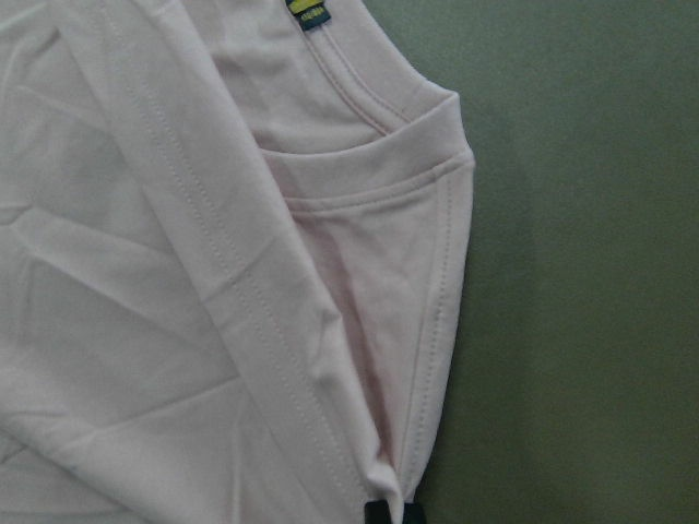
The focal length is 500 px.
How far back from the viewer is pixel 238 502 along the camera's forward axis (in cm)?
17.6

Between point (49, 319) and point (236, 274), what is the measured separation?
7.5 cm

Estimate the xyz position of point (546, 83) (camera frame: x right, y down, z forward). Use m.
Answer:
(0.067, -0.061, 0.173)

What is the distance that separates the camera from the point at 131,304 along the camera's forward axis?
0.185 m

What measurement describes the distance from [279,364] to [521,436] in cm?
8.4

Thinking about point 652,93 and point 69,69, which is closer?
point 652,93

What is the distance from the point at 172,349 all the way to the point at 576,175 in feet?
0.505

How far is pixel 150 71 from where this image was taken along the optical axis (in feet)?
0.600

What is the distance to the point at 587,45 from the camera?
0.566 ft

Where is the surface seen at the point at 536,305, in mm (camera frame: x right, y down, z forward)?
(62, 15, 170)

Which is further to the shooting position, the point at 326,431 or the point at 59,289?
the point at 59,289

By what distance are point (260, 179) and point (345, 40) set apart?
0.193ft

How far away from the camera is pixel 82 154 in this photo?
7.46 inches

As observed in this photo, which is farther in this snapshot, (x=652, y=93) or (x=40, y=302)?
(x=40, y=302)

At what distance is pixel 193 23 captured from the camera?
189 millimetres

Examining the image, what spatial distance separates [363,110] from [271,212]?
0.159 feet

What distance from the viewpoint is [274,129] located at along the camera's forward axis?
18.4 cm

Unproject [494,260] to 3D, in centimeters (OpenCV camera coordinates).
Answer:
(4.9, 0.0, 17.2)

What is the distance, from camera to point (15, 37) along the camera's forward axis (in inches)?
7.64

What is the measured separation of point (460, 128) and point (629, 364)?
0.096 meters

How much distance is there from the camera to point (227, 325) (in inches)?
6.99
